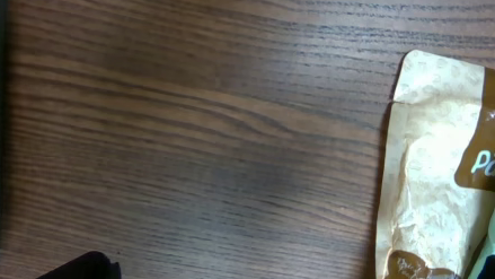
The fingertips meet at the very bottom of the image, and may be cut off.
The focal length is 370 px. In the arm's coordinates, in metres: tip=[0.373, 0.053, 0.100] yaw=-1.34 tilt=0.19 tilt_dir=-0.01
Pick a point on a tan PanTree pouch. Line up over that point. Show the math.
Tan PanTree pouch: at (461, 103)
Going straight down, the gripper lands at: (277, 153)
Error right in the image ≈ 0.095 m
Error up in the image ≈ 0.029 m
Image right, in the arm's axes = (cos(yaw), sin(yaw)) = (cos(-1.34), sin(-1.34)) = (0.229, -0.973)
Image up, in the arm's axes = (-sin(yaw), cos(yaw)) = (0.973, 0.229)
Move = error right × image right + error up × image up = 0.095 × (0.229, -0.973) + 0.029 × (0.973, 0.229) = (0.050, -0.086) m
Goal = tip + move = (0.373, 0.053) + (0.050, -0.086) = (0.423, -0.033) m
Distance to move = √(0.050² + (-0.086)²) = 0.099 m
Lined up to begin with (within 0.02 m)? 0.099 ≥ 0.02, so no
